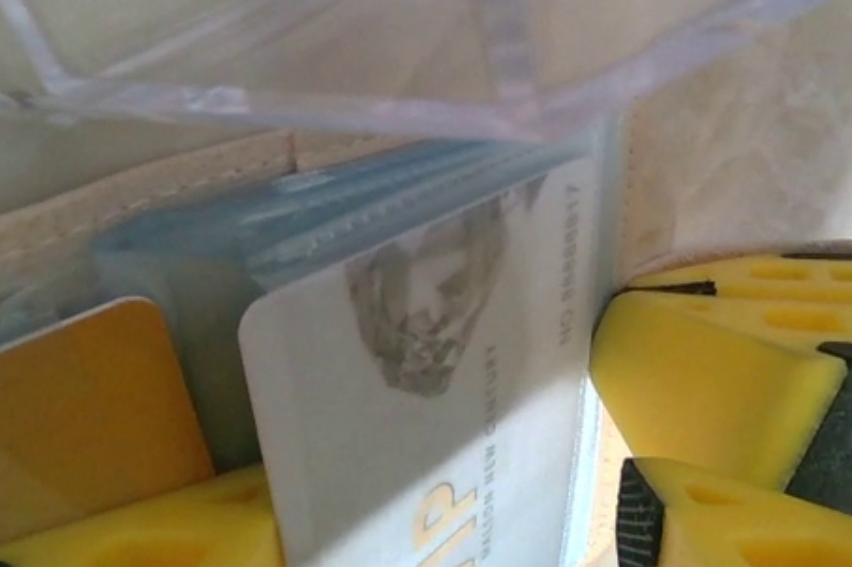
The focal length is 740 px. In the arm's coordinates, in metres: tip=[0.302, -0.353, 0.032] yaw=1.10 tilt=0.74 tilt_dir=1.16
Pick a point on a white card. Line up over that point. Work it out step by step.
White card: at (426, 459)
Spot straight below the gripper: (456, 473)
Error right in the picture ≈ -0.005 m
Error up in the picture ≈ 0.006 m
Picture right, in the arm's axes = (cos(yaw), sin(yaw)) = (cos(1.10), sin(1.10)) = (0.454, 0.891)
Picture up, in the arm's axes = (-sin(yaw), cos(yaw)) = (-0.891, 0.454)
Move = error right × picture right + error up × picture up = -0.005 × (0.454, 0.891) + 0.006 × (-0.891, 0.454) = (-0.008, -0.002) m
Target = tip + move = (0.302, -0.353) + (-0.008, -0.002) = (0.294, -0.355) m
Length of the move = √((-0.008)² + (-0.002)²) = 0.008 m
Lined up before the move (within 0.02 m)? 0.008 < 0.02, so yes
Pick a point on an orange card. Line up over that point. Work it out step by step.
Orange card: at (32, 421)
Spot straight below the gripper: (456, 473)
Error right in the picture ≈ -0.043 m
Error up in the picture ≈ 0.027 m
Picture right, in the arm's axes = (cos(yaw), sin(yaw)) = (cos(1.10), sin(1.10)) = (0.454, 0.891)
Picture up, in the arm's axes = (-sin(yaw), cos(yaw)) = (-0.891, 0.454)
Move = error right × picture right + error up × picture up = -0.043 × (0.454, 0.891) + 0.027 × (-0.891, 0.454) = (-0.044, -0.026) m
Target = tip + move = (0.302, -0.353) + (-0.044, -0.026) = (0.258, -0.379) m
Length of the move = √((-0.044)² + (-0.026)²) = 0.051 m
Lined up before the move (within 0.02 m)? 0.051 ≥ 0.02, so no
